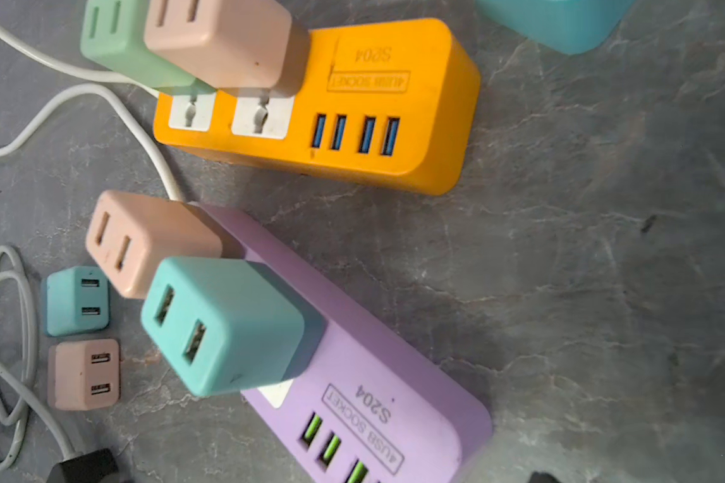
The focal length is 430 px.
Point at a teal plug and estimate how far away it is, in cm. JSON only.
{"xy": [234, 328], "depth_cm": 11.8}
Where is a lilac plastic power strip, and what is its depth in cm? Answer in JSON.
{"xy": [411, 425], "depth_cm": 13.1}
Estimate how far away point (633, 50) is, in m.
0.130
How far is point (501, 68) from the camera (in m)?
0.153
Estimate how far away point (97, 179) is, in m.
0.325
